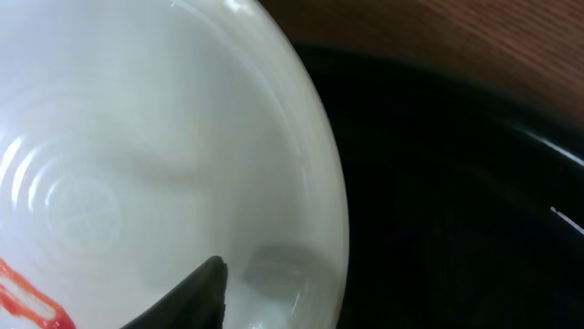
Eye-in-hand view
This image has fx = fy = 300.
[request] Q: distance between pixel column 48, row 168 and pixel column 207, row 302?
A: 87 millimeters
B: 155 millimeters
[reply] A
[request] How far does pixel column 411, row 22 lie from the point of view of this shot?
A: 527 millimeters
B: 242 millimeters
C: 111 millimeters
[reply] C
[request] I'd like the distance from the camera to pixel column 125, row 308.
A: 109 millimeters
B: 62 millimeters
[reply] A
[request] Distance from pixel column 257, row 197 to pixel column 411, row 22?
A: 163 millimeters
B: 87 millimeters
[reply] B
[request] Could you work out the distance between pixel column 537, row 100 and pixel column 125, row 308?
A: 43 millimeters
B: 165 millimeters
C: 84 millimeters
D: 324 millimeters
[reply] B
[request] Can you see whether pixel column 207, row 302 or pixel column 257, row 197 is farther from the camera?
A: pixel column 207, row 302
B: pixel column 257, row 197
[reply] B
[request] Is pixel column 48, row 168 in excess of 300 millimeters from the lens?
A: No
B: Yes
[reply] A
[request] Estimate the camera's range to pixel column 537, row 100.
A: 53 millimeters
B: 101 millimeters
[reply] B
